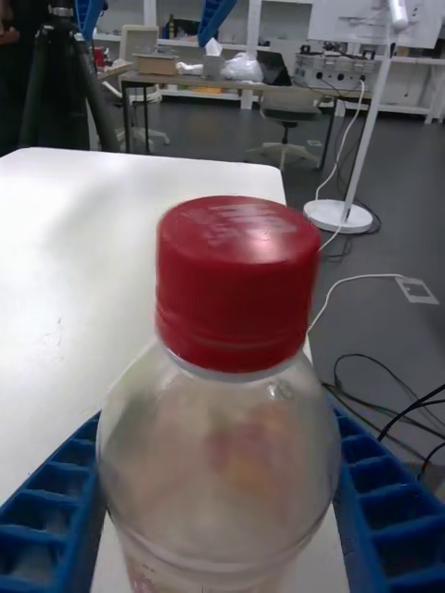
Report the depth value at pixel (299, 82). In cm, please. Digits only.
231.9
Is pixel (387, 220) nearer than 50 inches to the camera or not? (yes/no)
No
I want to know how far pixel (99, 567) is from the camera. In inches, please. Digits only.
7.8
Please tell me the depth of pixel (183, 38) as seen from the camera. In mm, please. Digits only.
4687
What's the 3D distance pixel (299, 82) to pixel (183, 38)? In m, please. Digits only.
3.250
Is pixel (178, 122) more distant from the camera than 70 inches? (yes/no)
Yes
